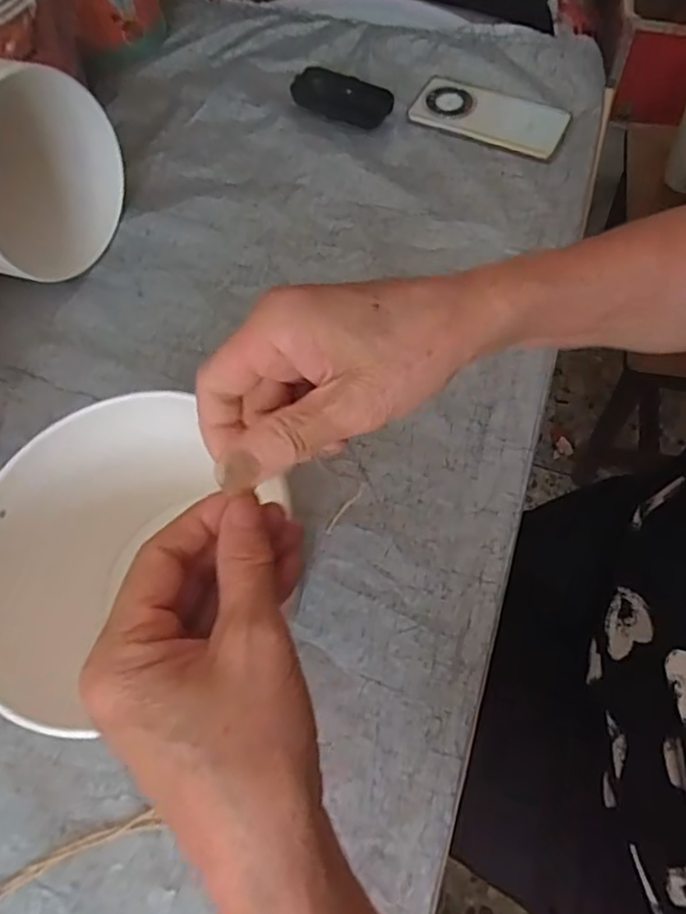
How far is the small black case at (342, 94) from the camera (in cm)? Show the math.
Edges: (290, 84), (390, 113)
True size: about 11.2 cm
Apparent size = sqrt((390 - 290)^2 + (113 - 84)^2) = 104 px
Focal length: about 610 px
Distance from the camera = focal length * true size / apparent size = 610 * 11.2 / 104 = 65.7 cm
